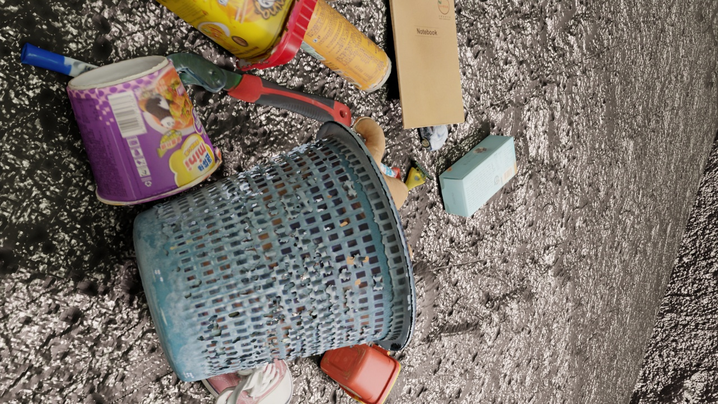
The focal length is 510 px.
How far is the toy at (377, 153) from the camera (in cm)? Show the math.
Edges: (323, 124), (406, 199)
Actual size parallel to the image plane ≈ 14.5 cm
Size in pixels = √((406 - 323)² + (199 - 124)²) = 112 px
Depth = focal length × actual size / size in pixels = 510 × 14.5 / 112 = 66.0 cm
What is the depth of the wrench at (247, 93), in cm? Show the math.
Edges: (172, 64), (352, 116)
Actual size parallel to the image plane ≈ 21.0 cm
Size in pixels = √((352 - 172)² + (116 - 64)²) = 187 px
Depth = focal length × actual size / size in pixels = 510 × 21.0 / 187 = 57.3 cm
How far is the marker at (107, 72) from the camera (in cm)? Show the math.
Edges: (22, 49), (168, 63)
Actual size parallel to the image plane ≈ 13.4 cm
Size in pixels = √((168 - 22)² + (63 - 49)²) = 147 px
Depth = focal length × actual size / size in pixels = 510 × 13.4 / 147 = 46.5 cm
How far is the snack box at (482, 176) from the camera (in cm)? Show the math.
Edges: (443, 204), (514, 146)
Actual size parallel to the image plane ≈ 16.1 cm
Size in pixels = √((514 - 443)² + (204 - 146)²) = 92 px
Depth = focal length × actual size / size in pixels = 510 × 16.1 / 92 = 89.2 cm
